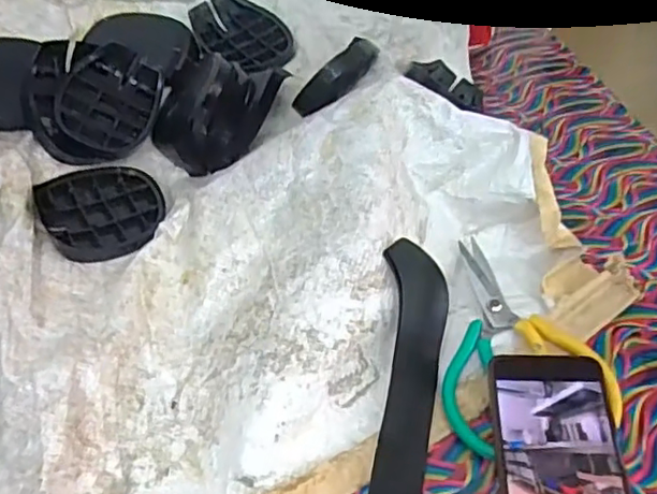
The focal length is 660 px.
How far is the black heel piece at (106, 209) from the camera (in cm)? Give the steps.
Endpoints: (35, 212), (166, 212)
Physical size ≈ 11.3 cm
Apparent size = 166 - 35 = 131 px
Distance from the camera = focal length * physical size / apparent size = 660 * 11.3 / 131 = 56.9 cm
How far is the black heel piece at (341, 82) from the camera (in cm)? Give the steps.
Endpoints: (298, 113), (374, 44)
Physical size ≈ 9.0 cm
Apparent size = sqrt((374 - 298)^2 + (113 - 44)^2) = 103 px
Distance from the camera = focal length * physical size / apparent size = 660 * 9.0 / 103 = 57.7 cm
